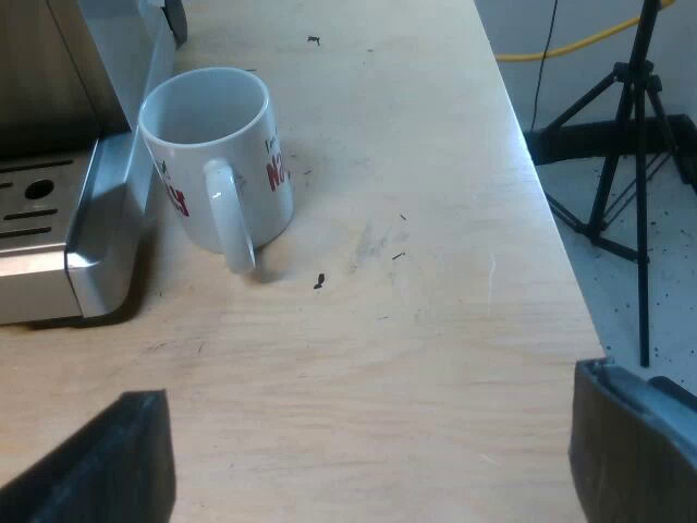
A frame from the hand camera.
what depth is the mug at x=207, y=163 at
Measure in millimeters.
The mug at x=207, y=163 sits about 397 mm away.
How far into the scene is the espresso machine at x=93, y=234, counting from the camera in millimeters?
The depth is 406 mm.
Which has the larger distance to the camera, the spot at x=131, y=411 or the spot at x=259, y=231?
It would be the spot at x=259, y=231.
Is the spot at x=426, y=60 farther from the camera than the spot at x=498, y=227? Write 1 for yes and 0 for no.
1
Measure the spot at x=426, y=60 to the mug at x=207, y=163, straight line. Measure in millimeters.
Best guess: 276 mm.
Report the depth value at the spot at x=635, y=232. Measure in millimeters.
About 1396 mm from the camera.
